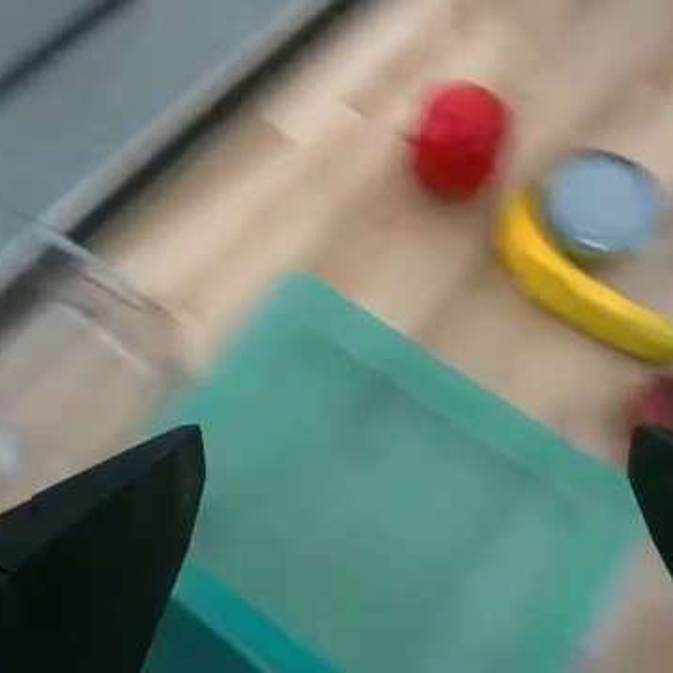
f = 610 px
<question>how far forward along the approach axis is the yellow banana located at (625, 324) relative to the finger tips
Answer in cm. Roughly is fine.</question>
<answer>approximately 29 cm</answer>
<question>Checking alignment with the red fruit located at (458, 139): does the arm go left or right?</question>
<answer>right</answer>
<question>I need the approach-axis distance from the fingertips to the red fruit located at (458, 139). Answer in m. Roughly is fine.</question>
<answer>approximately 0.33 m</answer>
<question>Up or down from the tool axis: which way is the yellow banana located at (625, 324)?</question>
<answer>down</answer>
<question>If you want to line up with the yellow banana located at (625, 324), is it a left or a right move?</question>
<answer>right</answer>
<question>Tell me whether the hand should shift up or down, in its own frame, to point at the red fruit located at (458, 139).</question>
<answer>up</answer>
